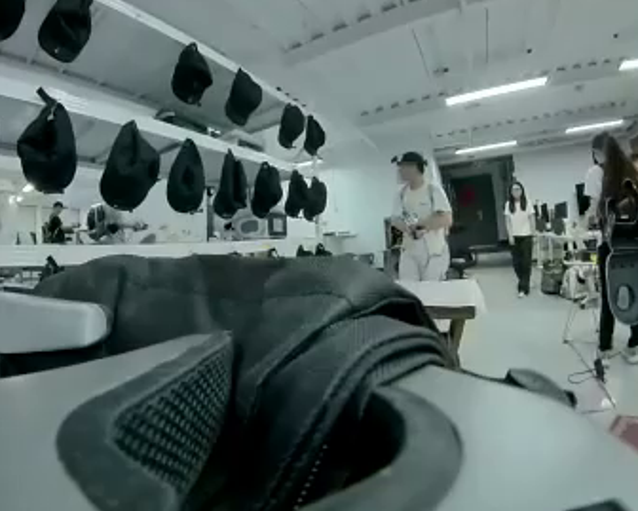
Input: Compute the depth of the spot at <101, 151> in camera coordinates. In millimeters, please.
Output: Somewhere near 903 mm.
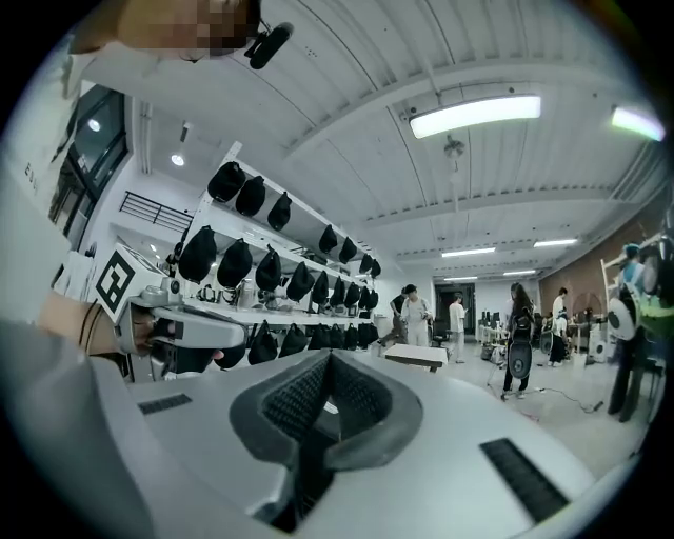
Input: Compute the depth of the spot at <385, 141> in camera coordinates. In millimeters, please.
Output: Somewhere near 1450 mm.
